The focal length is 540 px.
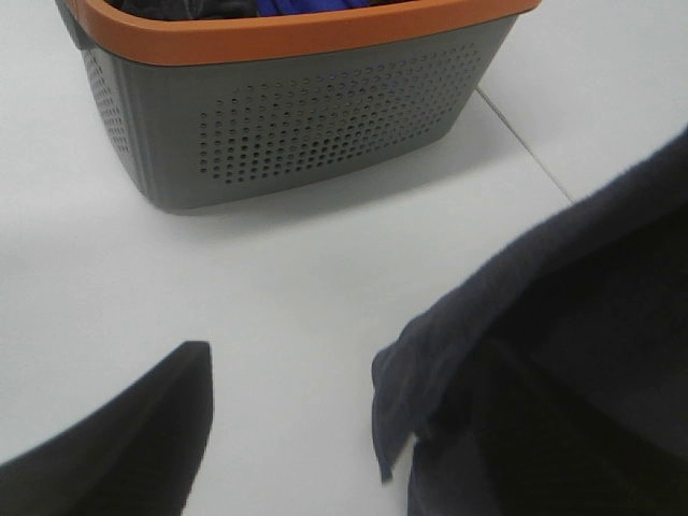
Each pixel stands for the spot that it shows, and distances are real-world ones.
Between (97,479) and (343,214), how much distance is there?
411 millimetres

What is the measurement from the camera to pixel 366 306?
43.2cm

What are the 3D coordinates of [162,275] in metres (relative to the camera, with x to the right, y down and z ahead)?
(-0.137, 0.027, 0.407)

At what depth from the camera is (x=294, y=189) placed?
18.63 inches

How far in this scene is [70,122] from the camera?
0.46 meters

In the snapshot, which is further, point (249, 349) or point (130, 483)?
point (249, 349)

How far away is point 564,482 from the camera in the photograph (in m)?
0.08

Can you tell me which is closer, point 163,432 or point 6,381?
point 163,432

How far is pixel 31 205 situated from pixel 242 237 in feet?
0.52

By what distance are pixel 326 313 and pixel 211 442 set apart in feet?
0.41

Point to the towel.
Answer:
(559, 356)

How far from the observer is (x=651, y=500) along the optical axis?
63 millimetres

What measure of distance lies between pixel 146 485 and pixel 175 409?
14 mm

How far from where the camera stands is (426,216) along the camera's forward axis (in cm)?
49.4

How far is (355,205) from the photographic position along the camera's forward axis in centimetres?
48.1

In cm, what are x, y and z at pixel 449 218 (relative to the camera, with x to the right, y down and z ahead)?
(9.8, -1.9, 49.8)

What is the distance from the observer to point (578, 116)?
61.7cm

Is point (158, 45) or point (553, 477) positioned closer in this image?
point (553, 477)
